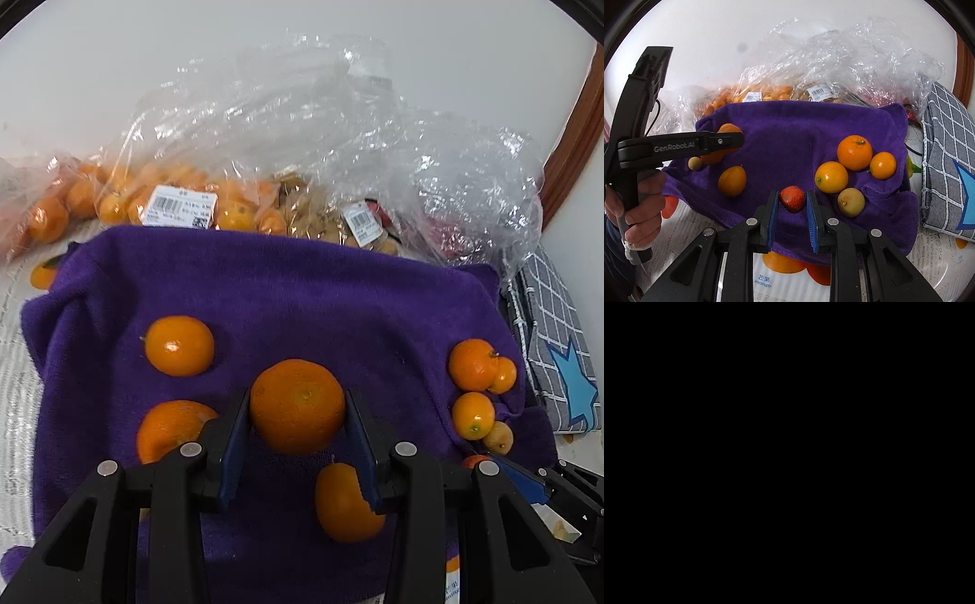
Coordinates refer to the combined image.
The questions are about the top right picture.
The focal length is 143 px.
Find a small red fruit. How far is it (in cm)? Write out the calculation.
Pixel: (792, 199)
Opposite edges: (784, 206), (802, 190)
Size in the image = sqrt((802 - 784)^2 + (206 - 190)^2) = 24 px
Actual size ≈ 2.0 cm
Depth = focal length * actual size / size in the image = 143 * 2.0 / 24 = 11.9 cm
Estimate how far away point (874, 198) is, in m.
0.124
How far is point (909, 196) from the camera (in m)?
0.095
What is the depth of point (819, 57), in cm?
25.8
